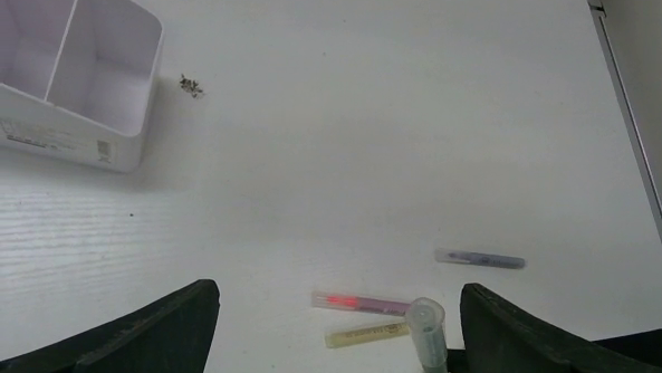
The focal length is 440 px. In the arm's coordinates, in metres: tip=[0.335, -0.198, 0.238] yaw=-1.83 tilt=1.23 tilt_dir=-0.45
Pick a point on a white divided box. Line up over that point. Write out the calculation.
White divided box: pixel (80, 48)
Going straight down, the gripper lands at: (217, 336)
Error right in the picture ~ -0.116 m
Error up in the picture ~ 0.175 m
Picture right, in the arm's axes = (cos(yaw), sin(yaw)) = (cos(-1.83), sin(-1.83)) = (-0.256, -0.967)
Picture up, in the arm's axes = (-sin(yaw), cos(yaw)) = (0.967, -0.256)
Move = error right * picture right + error up * picture up = -0.116 * (-0.256, -0.967) + 0.175 * (0.967, -0.256) = (0.199, 0.067) m
Target = tip + move = (0.335, -0.198) + (0.199, 0.067) = (0.534, -0.131) m
Distance to move = sqrt(0.199**2 + 0.067**2) = 0.210 m
Lined up before moving (within 0.02 m)? 0.210 >= 0.02, so no
